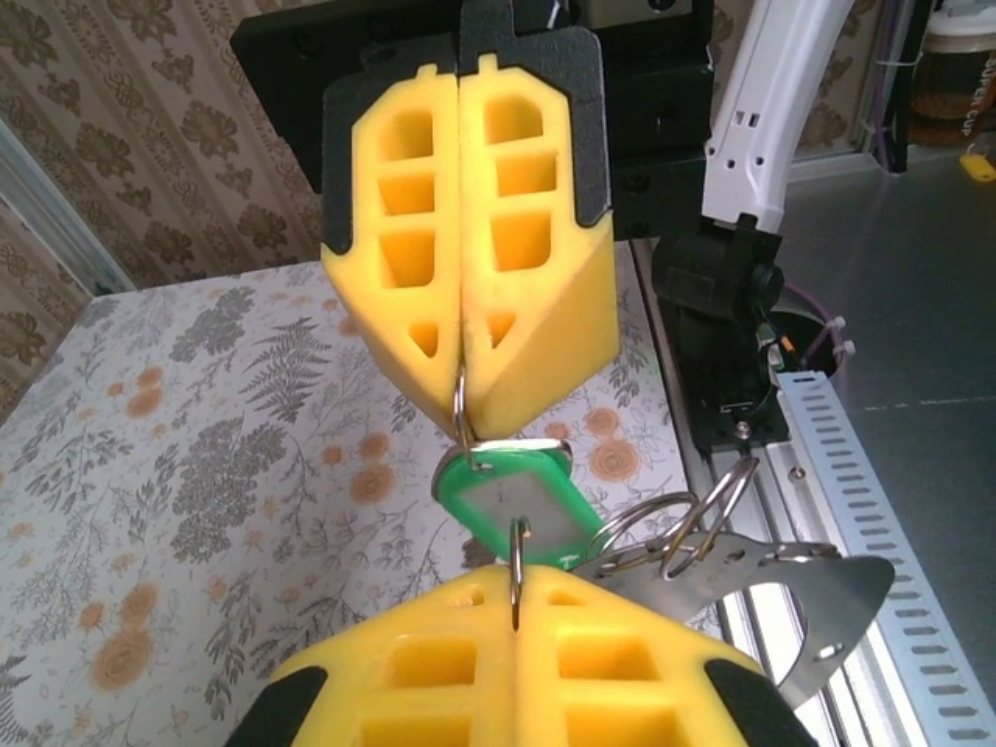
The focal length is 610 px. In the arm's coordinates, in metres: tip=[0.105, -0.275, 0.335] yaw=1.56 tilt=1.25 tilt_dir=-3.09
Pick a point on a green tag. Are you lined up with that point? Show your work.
Green tag: pixel (517, 478)
Where the gripper would land, going straight down: below the picture
Error right in the picture ≈ 0.002 m
Error up in the picture ≈ 0.018 m
Picture right, in the arm's axes = (cos(yaw), sin(yaw)) = (cos(1.56), sin(1.56)) = (0.011, 1.000)
Picture up, in the arm's axes = (-sin(yaw), cos(yaw)) = (-1.000, 0.011)
Move = error right × picture right + error up × picture up = 0.002 × (0.011, 1.000) + 0.018 × (-1.000, 0.011) = (-0.018, 0.002) m
Target = tip + move = (0.105, -0.275) + (-0.018, 0.002) = (0.087, -0.273) m
Distance to move = √((-0.018)² + 0.002²) = 0.018 m
Lined up (within 0.02 m)? 0.018 < 0.02, so yes
